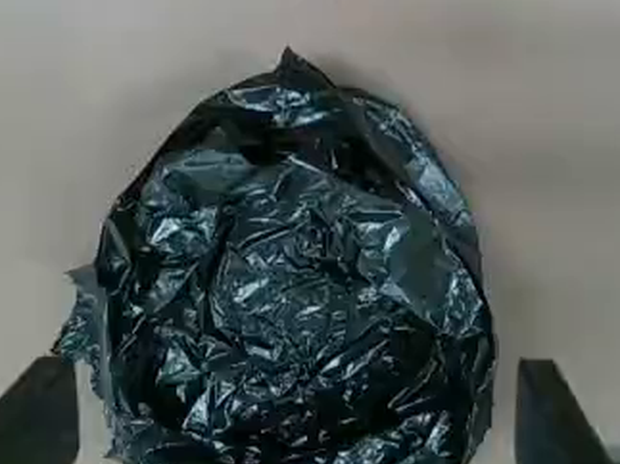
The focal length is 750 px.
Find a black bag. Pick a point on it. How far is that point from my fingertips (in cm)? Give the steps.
Where the fingertips would meet: at (301, 370), depth ~ 15.6 cm
Black bag: at (281, 321), depth ~ 58.9 cm
Ahead = object depth - fingertip depth = 58.9 - 15.6 = 43.3 cm
Right of the fingertips ~ -3.9 cm
Down from the fingertips ~ 10.1 cm
Distance = sqrt(ahead**2 + right**2 + down**2) = sqrt(43.3**2 + (-3.9)**2 + 10.1**2) = 44.6 cm
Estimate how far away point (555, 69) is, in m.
0.561
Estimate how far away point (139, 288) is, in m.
0.533
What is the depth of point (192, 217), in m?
0.514
